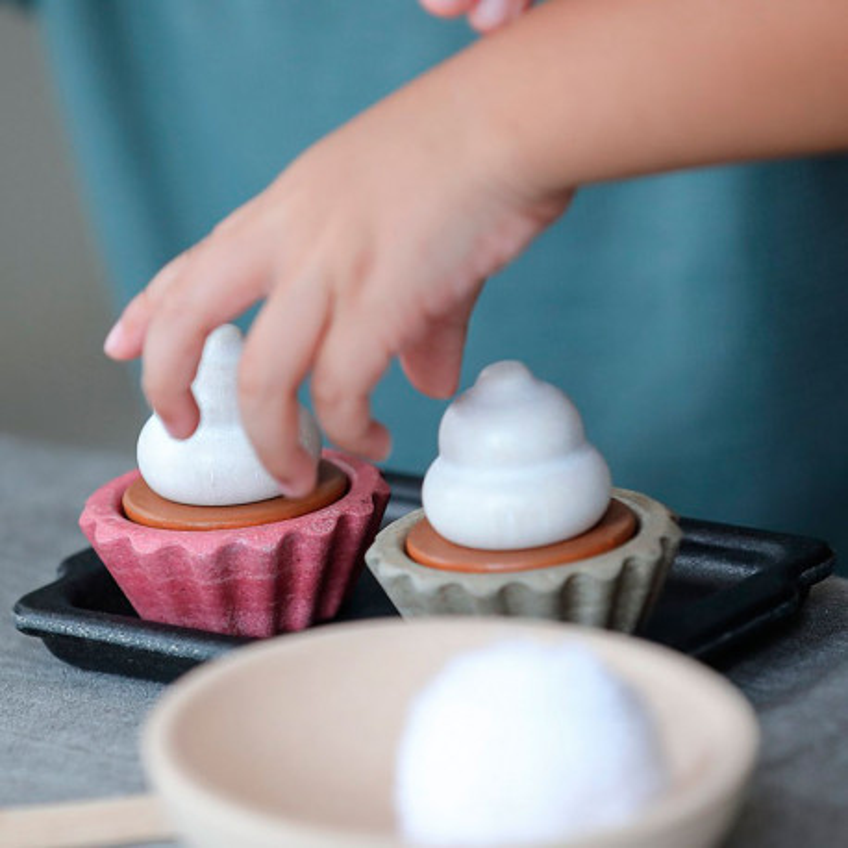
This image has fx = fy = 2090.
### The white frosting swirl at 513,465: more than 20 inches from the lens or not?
nope

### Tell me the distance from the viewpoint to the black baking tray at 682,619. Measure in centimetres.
39 centimetres

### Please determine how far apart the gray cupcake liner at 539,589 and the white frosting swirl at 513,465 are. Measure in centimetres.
3 centimetres

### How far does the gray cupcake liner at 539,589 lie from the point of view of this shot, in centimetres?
38 centimetres

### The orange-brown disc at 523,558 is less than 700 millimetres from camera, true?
yep

